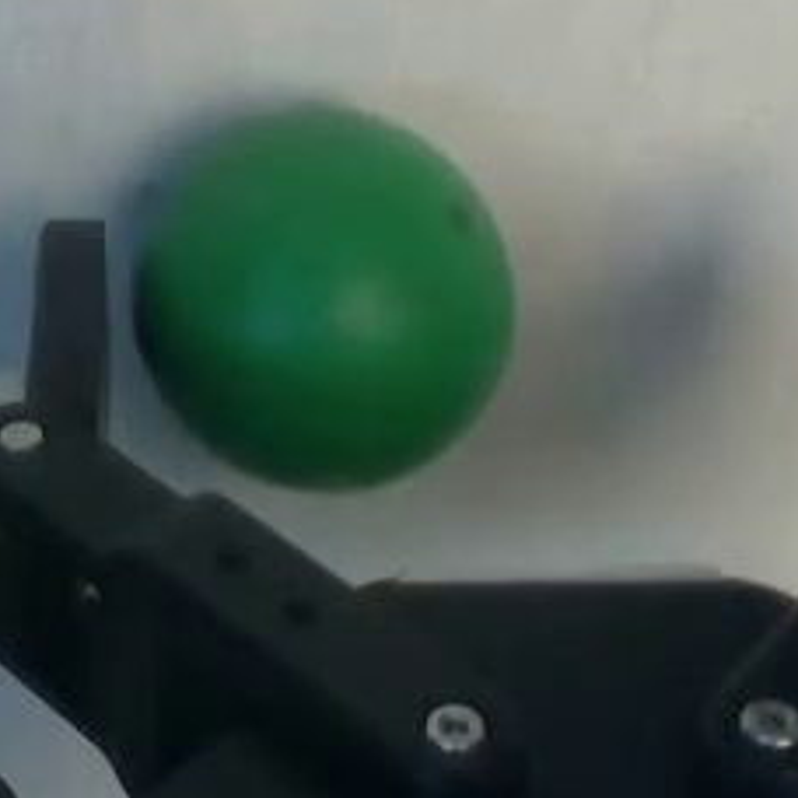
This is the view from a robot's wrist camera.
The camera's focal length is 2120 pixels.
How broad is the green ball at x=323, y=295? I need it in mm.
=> Roughly 43 mm.
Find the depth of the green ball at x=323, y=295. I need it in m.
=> Roughly 0.227 m.
